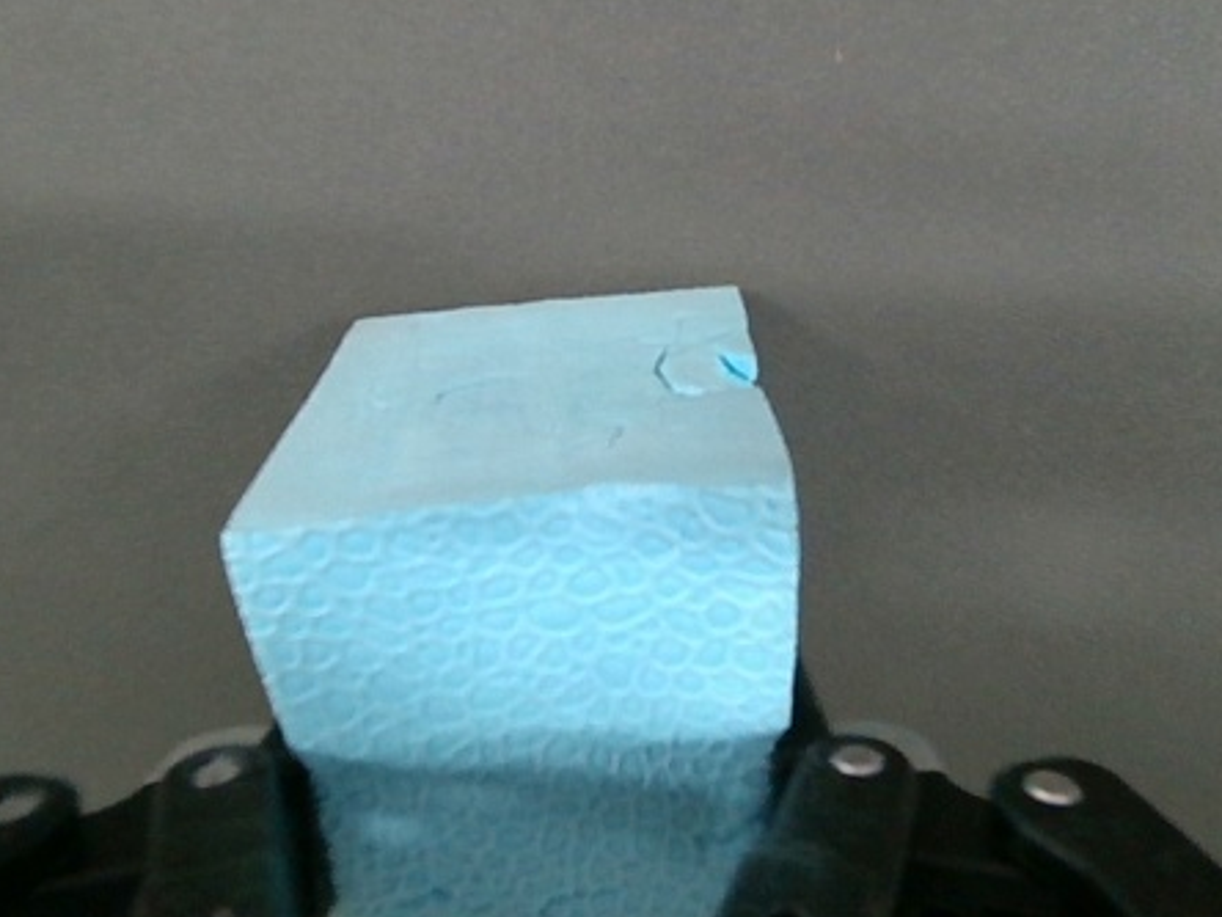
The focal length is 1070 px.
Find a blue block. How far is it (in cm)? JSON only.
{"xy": [513, 541], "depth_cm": 11.1}
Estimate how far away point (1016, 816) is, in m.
0.105
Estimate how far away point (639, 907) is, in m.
0.129
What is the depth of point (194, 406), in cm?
17.5
